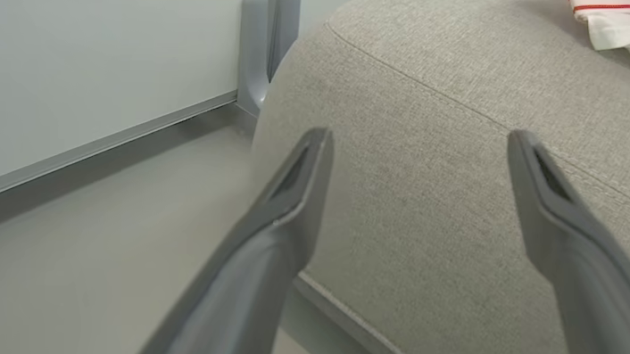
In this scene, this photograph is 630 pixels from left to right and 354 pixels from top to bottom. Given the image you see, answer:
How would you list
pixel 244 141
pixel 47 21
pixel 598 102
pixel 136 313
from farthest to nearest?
pixel 244 141 → pixel 136 313 → pixel 47 21 → pixel 598 102

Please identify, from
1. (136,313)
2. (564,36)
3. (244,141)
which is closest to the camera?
(564,36)

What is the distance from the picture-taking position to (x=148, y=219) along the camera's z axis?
1.904 ft

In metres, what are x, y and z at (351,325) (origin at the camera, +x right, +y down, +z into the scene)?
(0.035, 0.133, 0.414)

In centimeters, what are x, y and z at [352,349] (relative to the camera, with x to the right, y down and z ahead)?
(4.3, 18.3, 48.9)

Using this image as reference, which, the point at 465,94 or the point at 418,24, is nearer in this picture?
the point at 465,94

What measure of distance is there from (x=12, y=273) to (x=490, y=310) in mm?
471

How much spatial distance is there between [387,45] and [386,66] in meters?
0.020

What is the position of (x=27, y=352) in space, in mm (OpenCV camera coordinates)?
(-251, 154, 455)

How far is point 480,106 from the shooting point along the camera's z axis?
0.269 meters

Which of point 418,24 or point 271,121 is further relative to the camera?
point 271,121

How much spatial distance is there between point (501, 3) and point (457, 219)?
215 mm

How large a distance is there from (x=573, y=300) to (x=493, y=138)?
21.2 cm

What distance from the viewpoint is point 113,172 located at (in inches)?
24.72

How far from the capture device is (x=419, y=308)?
1.073 feet

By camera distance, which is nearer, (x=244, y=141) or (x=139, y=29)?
(x=139, y=29)

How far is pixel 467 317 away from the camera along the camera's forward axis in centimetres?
29.8

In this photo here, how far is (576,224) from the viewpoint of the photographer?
0.228 feet

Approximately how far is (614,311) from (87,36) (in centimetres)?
52.3

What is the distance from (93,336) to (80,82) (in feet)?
0.831

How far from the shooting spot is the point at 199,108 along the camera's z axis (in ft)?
2.129

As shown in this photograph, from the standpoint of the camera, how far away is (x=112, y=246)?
54.8 centimetres

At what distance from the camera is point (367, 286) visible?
0.358 metres
